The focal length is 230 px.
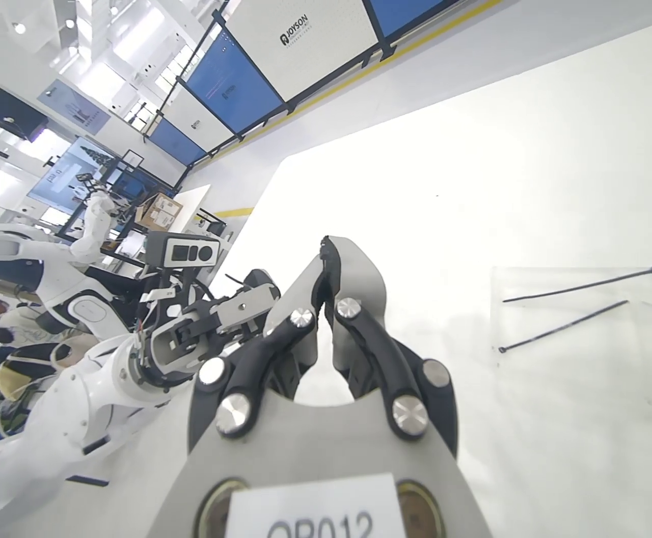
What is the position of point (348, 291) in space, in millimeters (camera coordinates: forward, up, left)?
(98, -17, -2)

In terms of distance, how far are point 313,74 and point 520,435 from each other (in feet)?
9.357

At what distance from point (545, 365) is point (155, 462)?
91.25 inches

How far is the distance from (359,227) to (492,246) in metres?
0.209

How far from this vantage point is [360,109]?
1.914 meters

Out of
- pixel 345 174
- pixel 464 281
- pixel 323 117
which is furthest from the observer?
pixel 323 117

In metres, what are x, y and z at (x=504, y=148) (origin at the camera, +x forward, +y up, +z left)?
(0.317, 0.145, -0.227)

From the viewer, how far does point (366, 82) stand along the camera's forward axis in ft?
6.672

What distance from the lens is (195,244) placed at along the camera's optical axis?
0.257 m

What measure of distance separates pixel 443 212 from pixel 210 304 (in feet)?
1.019

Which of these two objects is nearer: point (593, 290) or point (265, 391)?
point (265, 391)

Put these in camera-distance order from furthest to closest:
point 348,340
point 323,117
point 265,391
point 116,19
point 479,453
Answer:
1. point 116,19
2. point 323,117
3. point 479,453
4. point 348,340
5. point 265,391

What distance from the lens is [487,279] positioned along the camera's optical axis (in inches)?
10.06

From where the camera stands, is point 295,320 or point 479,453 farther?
point 479,453

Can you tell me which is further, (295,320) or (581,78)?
(581,78)

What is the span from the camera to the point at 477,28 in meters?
1.529

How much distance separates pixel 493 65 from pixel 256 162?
237.2 cm

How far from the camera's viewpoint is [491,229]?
0.278 m

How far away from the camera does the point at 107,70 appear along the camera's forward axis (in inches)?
138.50

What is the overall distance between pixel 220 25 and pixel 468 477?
3133 millimetres

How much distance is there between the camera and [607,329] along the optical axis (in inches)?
7.28

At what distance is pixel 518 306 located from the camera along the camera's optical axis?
0.227m

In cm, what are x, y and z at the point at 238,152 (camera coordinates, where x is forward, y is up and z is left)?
(327.0, 144.9, 150.0)
